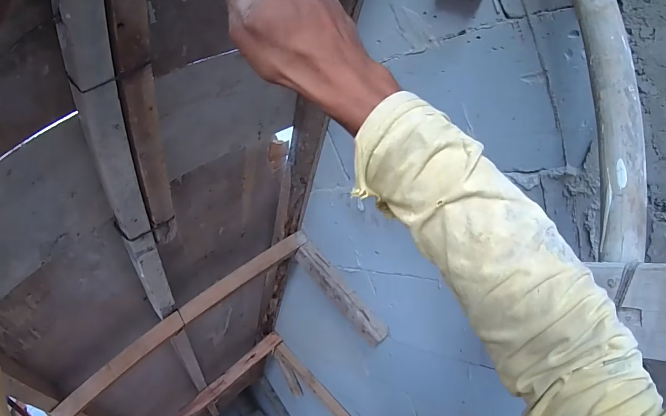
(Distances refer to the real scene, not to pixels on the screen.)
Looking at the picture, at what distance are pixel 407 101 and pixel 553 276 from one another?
13.1 centimetres

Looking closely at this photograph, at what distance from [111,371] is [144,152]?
0.487 metres

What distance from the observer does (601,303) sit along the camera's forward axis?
17.7 centimetres

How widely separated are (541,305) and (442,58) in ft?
1.332

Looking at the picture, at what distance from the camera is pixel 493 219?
0.667 feet

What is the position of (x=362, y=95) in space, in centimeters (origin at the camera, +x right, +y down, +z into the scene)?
(1.8, -6.8, 22.4)

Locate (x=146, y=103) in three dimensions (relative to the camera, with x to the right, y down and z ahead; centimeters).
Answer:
(-20.7, -12.8, 38.9)

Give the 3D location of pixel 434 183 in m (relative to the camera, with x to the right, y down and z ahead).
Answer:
(0.057, -0.015, 0.214)

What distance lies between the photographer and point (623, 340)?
16.6 centimetres

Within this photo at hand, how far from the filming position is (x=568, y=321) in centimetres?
17.7

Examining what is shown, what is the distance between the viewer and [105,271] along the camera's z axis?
1.953 feet

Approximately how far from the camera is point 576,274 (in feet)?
0.611

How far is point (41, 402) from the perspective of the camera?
50.4cm

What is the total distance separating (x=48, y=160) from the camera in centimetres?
37.2

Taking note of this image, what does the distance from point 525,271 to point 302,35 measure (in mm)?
191

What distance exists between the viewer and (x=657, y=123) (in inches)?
11.95
